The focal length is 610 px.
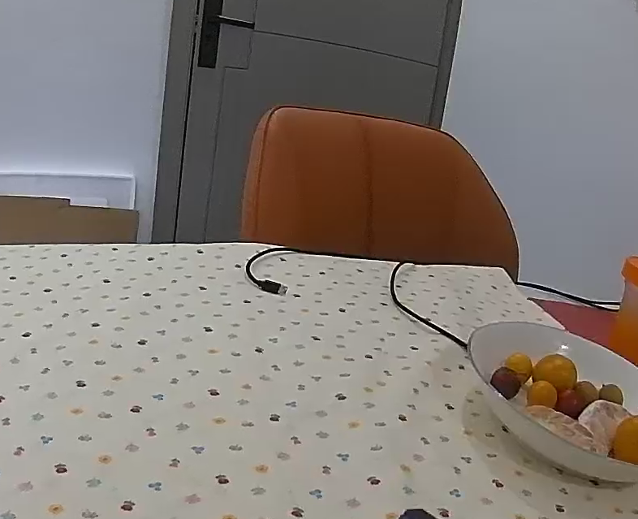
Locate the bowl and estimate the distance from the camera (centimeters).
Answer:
(515,337), 50.5 centimeters

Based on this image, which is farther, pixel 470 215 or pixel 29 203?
pixel 29 203

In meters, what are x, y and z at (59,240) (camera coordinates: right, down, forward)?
(-0.752, -0.072, 1.663)

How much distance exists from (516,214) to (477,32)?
0.60m

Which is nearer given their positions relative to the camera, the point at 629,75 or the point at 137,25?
the point at 629,75

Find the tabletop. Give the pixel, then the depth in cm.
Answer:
(125, 398), 36.2 cm

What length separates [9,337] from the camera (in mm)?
402

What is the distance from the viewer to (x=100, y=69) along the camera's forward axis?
5.308 ft

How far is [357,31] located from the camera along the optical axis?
1787 millimetres

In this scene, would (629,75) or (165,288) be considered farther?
(629,75)

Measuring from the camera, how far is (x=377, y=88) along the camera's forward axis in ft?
6.12

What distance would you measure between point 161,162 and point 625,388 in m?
1.51

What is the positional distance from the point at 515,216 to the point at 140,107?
1091mm

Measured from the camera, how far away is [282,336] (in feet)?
1.58

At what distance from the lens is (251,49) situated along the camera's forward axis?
171.6 centimetres

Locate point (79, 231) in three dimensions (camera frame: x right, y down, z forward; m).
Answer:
(-0.692, -0.098, 1.672)

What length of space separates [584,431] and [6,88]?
1.70 metres

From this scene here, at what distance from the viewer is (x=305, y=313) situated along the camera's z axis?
0.54 metres

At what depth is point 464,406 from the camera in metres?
0.44
